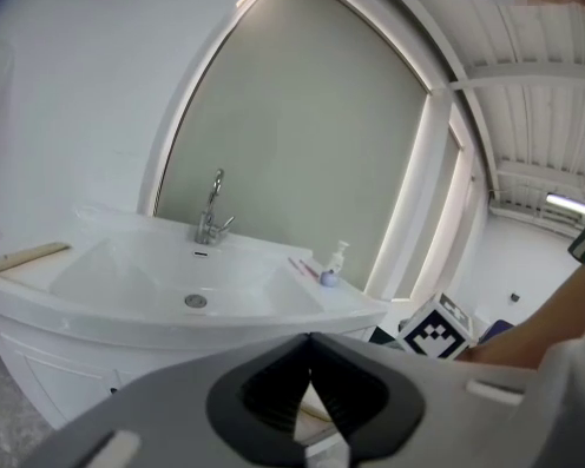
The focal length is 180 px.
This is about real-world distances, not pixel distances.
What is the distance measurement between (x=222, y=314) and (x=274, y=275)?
24.8 centimetres

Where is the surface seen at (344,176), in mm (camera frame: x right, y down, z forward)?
(318, -359, 1047)

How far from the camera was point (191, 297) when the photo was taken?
49.3cm

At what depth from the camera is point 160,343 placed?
0.632ft

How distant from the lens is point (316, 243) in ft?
3.520

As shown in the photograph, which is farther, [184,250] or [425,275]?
[425,275]

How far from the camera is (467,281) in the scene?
2.128 m

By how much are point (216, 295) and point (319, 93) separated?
3.575 feet

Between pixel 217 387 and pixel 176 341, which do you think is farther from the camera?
pixel 176 341

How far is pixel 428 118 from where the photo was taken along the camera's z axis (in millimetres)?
1239

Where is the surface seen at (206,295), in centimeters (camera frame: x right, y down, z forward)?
(-28.2, 19.6, 53.2)

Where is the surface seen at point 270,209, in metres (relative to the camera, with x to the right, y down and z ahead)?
(-0.110, -0.125, 0.894)

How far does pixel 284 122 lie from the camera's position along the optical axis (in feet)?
2.679

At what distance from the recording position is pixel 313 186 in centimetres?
97.0

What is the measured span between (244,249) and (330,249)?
62.4cm

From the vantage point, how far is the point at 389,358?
61mm

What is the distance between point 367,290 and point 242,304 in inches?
48.85

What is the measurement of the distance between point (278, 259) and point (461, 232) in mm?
3097

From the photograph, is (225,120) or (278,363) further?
(225,120)

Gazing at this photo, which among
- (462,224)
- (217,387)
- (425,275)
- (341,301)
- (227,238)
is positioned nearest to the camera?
(217,387)

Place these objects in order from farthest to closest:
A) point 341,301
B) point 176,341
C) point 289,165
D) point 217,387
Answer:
point 289,165
point 341,301
point 176,341
point 217,387

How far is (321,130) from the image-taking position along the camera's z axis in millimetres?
907

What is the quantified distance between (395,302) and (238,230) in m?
1.653
